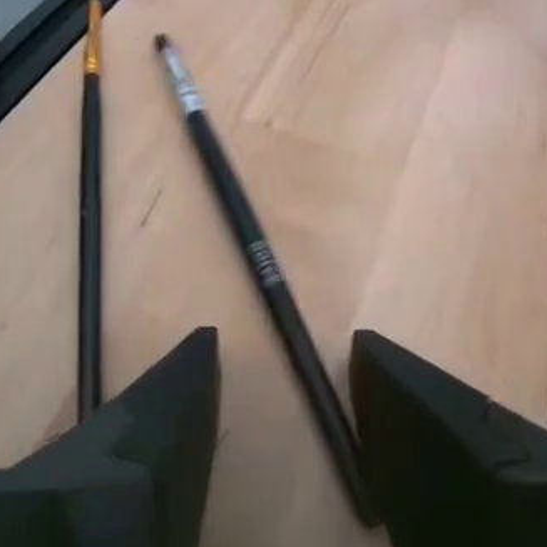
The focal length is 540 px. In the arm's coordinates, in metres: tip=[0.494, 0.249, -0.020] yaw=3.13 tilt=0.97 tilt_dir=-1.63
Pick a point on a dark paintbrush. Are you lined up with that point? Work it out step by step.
Dark paintbrush: pixel (263, 263)
Where the gripper would land if lowered vertically: (294, 382)
Offset right in the picture ≈ -0.007 m
Offset up in the picture ≈ 0.016 m
Picture right, in the arm's axes = (cos(yaw), sin(yaw)) = (cos(3.13), sin(3.13)) = (-1.000, 0.012)
Picture up, in the arm's axes = (-sin(yaw), cos(yaw)) = (-0.012, -1.000)
Move = offset right · picture right + offset up · picture up = -0.007 · (-1.000, 0.012) + 0.016 · (-0.012, -1.000) = (0.007, -0.016) m
Target = tip + move = (0.494, 0.249) + (0.007, -0.016) = (0.501, 0.233) m
Length of the move = √(0.007² + (-0.016)²) = 0.017 m
Lined up (within 0.02 m)? 0.017 < 0.02, so yes
